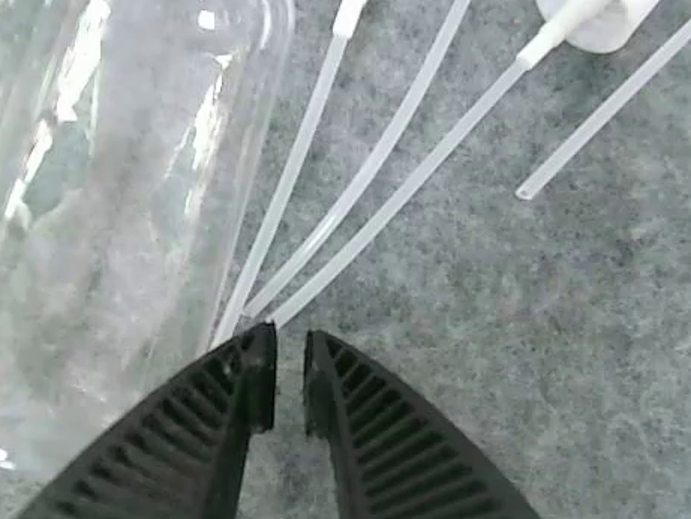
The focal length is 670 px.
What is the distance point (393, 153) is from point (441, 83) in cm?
1.9

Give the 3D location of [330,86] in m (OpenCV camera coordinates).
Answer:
(-0.003, -0.037, 0.142)

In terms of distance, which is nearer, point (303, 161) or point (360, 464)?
point (360, 464)

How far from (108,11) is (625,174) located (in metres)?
0.12

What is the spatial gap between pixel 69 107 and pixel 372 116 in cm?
6.2

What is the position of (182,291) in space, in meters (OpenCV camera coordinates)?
(-0.033, 0.006, 0.136)

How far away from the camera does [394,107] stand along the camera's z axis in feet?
0.47

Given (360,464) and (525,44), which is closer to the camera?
(360,464)

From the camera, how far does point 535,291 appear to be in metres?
0.14

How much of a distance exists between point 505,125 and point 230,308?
70 millimetres

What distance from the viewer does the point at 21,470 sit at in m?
0.13

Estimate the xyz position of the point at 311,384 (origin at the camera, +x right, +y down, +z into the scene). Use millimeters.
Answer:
(-6, 22, 117)

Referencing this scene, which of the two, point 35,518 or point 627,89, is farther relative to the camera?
point 627,89

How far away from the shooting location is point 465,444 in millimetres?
97

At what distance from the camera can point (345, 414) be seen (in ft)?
0.34

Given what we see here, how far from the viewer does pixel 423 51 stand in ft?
0.47

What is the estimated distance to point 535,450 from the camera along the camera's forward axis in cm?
14.1

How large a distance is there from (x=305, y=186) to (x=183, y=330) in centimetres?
3.8

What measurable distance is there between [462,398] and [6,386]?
90 mm

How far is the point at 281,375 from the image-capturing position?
138 mm

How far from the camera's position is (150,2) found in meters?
0.14
